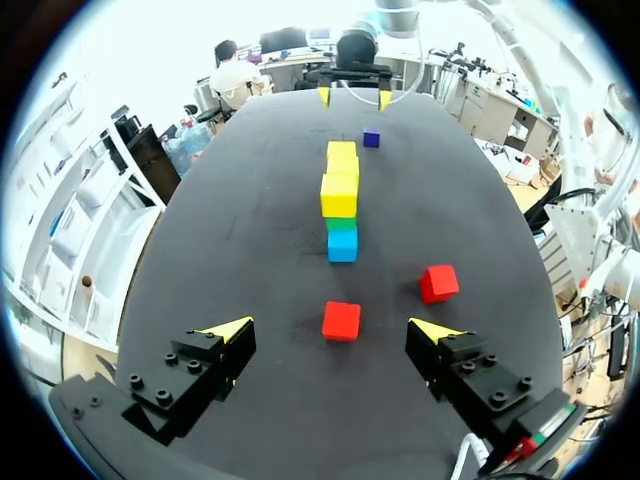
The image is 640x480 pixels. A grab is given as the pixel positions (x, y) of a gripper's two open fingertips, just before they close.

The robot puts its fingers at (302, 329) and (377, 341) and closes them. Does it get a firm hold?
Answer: Yes

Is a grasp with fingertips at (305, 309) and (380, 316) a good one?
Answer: Yes

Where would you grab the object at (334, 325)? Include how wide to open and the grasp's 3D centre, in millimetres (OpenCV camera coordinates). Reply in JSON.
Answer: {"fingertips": [[314, 321], [368, 326]], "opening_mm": 52, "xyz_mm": [11, 77, 194]}

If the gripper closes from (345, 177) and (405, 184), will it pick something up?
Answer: No

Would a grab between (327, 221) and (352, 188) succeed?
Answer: No

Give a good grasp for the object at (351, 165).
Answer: [[318, 186], [367, 188]]

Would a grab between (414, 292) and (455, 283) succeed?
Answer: Yes

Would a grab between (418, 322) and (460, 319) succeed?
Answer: No

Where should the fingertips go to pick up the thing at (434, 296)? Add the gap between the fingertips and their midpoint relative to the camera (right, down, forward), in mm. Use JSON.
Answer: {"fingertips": [[423, 263], [447, 313]], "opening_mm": 65, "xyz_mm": [116, 47, 208]}

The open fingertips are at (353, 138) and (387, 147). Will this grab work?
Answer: Yes

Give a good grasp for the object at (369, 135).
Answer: [[358, 140], [384, 142]]

